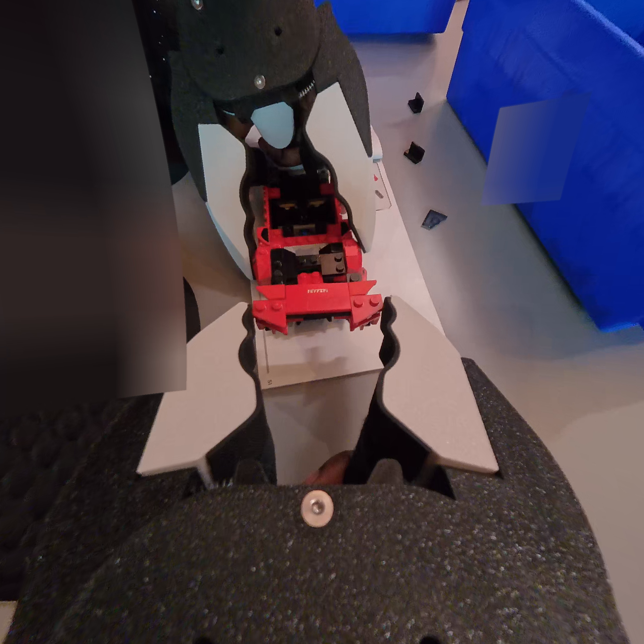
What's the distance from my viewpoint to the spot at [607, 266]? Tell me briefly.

Looks like 16.5 centimetres.

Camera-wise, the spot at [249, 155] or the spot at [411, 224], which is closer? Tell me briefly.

It looks like the spot at [249, 155] is nearer.

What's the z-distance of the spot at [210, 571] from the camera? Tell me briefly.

4.2 centimetres or so.

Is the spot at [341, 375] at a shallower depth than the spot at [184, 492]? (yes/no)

no

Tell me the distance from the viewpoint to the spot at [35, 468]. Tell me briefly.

Around 14.2 centimetres.

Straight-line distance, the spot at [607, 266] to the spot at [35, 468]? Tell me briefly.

It's about 34.5 centimetres.

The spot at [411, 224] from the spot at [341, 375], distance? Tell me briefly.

Just about 13.9 centimetres.

